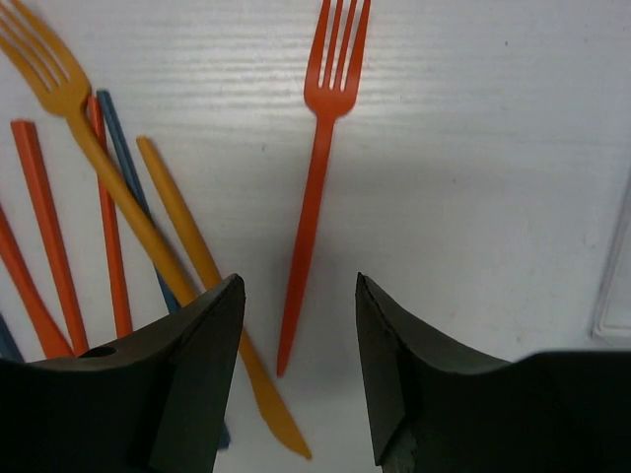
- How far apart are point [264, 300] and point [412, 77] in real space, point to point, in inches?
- 4.8 in
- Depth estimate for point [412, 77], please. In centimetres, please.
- 16.6 cm
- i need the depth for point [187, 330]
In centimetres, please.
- 9.0 cm
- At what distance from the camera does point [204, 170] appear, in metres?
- 0.174 m
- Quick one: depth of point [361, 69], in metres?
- 0.165 m
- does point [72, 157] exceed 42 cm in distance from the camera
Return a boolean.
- false
